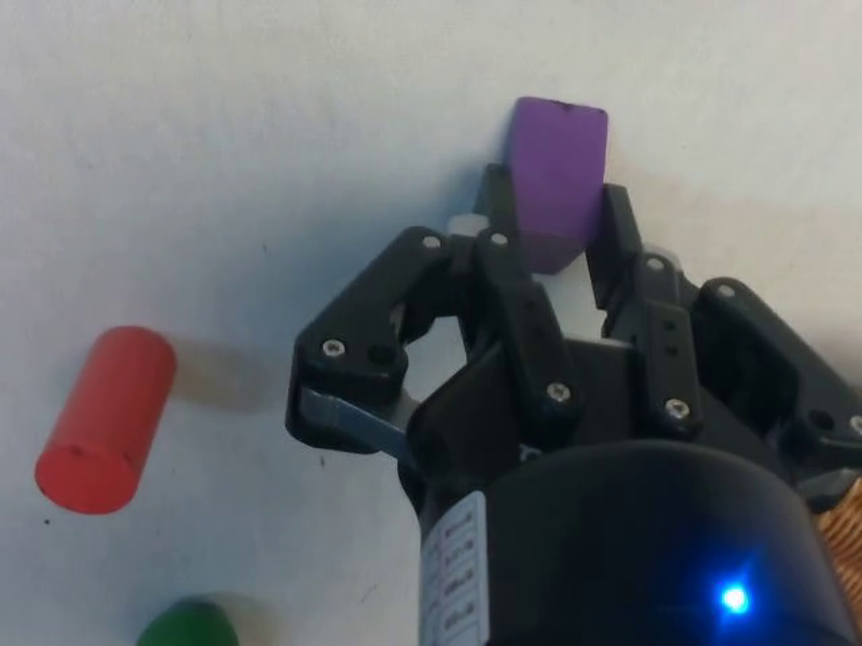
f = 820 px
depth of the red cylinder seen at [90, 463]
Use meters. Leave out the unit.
0.24
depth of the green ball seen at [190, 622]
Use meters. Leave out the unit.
0.35
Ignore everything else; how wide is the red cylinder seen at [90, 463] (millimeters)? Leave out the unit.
27
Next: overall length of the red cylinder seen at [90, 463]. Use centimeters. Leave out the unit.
6
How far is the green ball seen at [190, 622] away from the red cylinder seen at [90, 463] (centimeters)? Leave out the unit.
14
